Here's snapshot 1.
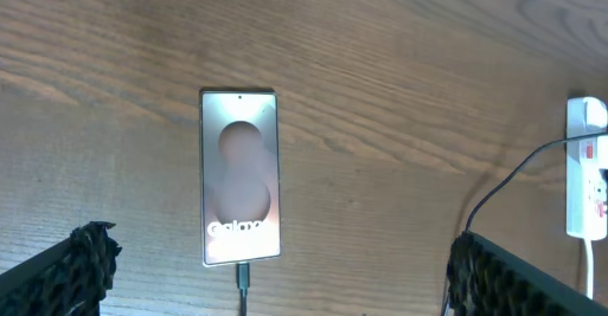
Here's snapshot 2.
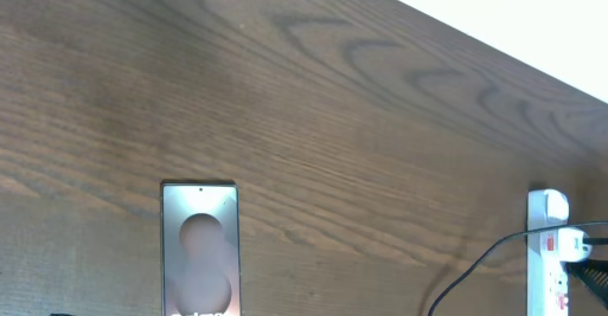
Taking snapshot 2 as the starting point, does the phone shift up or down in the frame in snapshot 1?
up
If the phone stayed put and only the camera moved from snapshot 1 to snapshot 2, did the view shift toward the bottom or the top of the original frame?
the top
